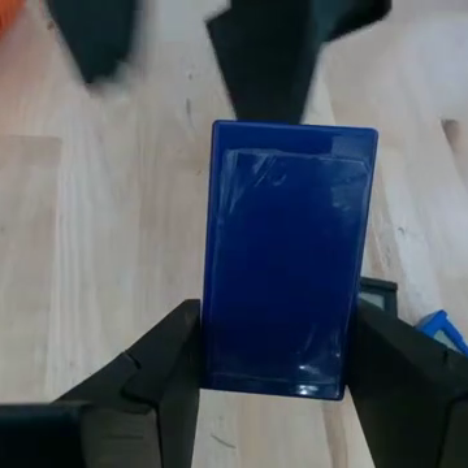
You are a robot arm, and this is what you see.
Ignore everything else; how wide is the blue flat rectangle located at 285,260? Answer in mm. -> 32mm
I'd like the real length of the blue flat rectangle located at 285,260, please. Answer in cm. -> 5.7cm
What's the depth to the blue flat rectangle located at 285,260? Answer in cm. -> 8.7cm
